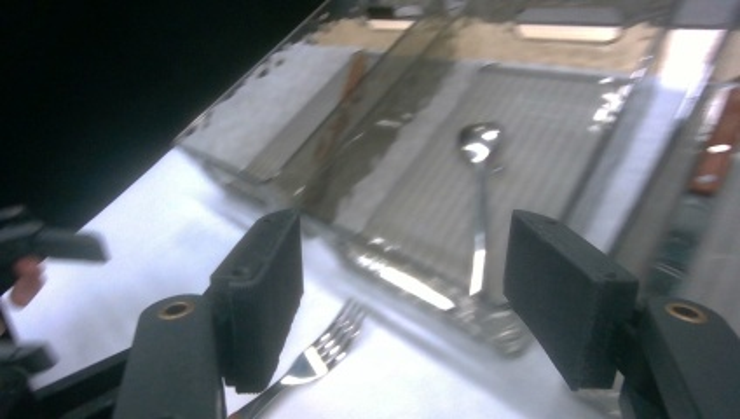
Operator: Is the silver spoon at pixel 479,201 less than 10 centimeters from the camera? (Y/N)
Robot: N
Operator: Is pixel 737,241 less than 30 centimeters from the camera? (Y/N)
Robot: Y
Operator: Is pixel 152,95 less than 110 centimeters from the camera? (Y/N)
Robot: Y
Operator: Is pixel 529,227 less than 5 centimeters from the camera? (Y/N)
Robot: N
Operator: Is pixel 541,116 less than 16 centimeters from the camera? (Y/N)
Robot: N
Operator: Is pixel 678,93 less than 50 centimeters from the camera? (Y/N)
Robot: Y
